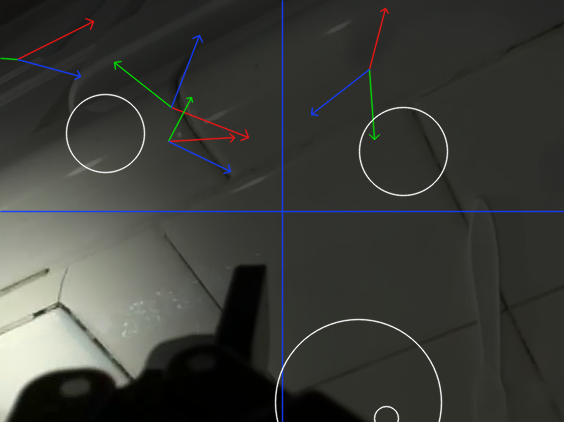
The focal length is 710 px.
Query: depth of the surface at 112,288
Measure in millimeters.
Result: Looks like 305 millimeters.
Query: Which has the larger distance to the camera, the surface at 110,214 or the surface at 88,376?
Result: I'd go with the surface at 110,214.
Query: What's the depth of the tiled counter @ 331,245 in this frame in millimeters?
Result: 293 millimeters, roughly.
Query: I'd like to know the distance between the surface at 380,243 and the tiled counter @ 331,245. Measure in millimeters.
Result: roughly 20 millimeters
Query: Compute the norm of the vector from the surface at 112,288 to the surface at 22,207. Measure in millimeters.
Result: Straight line: 50 millimeters.
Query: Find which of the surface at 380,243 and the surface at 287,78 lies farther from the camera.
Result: It's the surface at 380,243.
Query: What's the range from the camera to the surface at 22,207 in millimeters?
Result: Maybe 283 millimeters.
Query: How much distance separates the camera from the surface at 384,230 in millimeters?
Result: Somewhere near 289 millimeters.
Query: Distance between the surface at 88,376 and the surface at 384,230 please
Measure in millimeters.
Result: approx 191 millimeters
